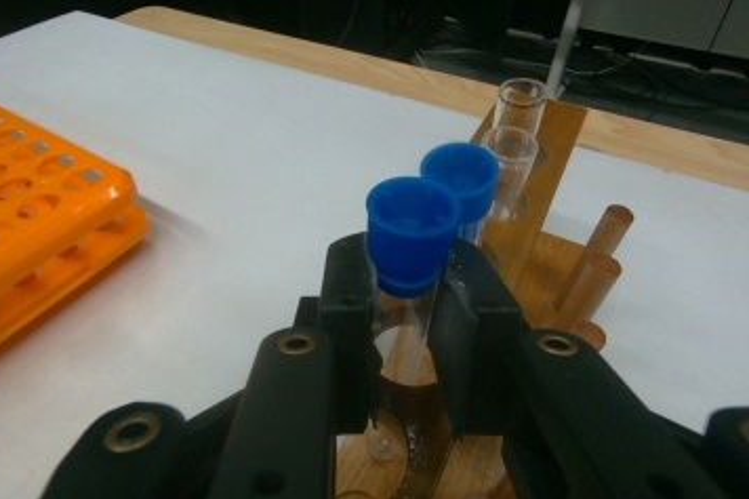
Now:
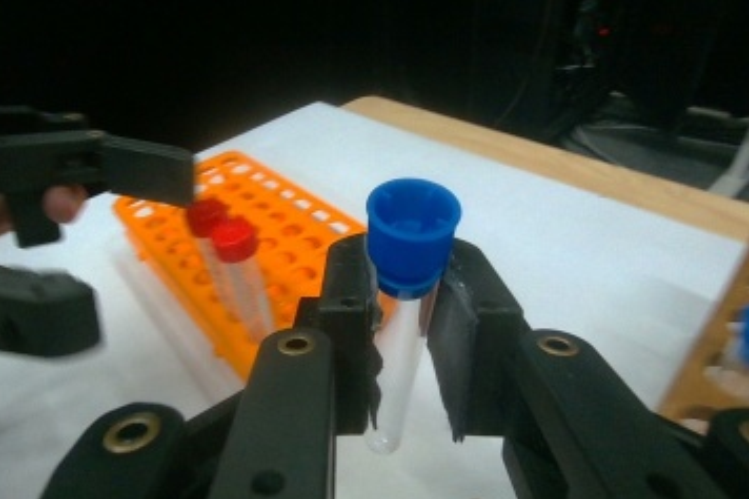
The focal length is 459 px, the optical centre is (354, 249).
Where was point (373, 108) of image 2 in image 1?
[155, 19]
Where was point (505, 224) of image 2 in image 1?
[288, 134]
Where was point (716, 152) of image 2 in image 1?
[534, 71]
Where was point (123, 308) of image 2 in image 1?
out of view
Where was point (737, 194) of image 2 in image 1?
hidden
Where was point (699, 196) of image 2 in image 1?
[492, 92]
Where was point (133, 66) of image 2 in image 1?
out of view
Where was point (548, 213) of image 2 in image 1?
[336, 118]
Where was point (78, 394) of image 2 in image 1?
out of view
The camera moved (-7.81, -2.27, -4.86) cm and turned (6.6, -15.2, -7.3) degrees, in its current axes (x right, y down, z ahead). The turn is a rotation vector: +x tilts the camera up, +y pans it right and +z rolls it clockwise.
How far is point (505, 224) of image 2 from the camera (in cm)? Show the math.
In image 1: (288, 134)
Lens distortion: small
With the camera's turn undone = (288, 134) rotated by (-6.6, 15.2, 7.3) degrees = (422, 189)
Disparity in x = 422 - 505 = -83 px
Pixels from centre = 422 - 354 = 68 px
Depth = (focal length * move right - pixels from centre * move ahead) / disparity = (459 * (-7.81) - 68 * (-4.86)) / (-83) = (-3584.79 - (-330.48)) / (-83) = -3254.31 / (-83) = 39.2 cm
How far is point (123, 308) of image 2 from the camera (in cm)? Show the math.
In image 1: out of view, so can't triangulate
Depth by eye ~ 34.9 cm
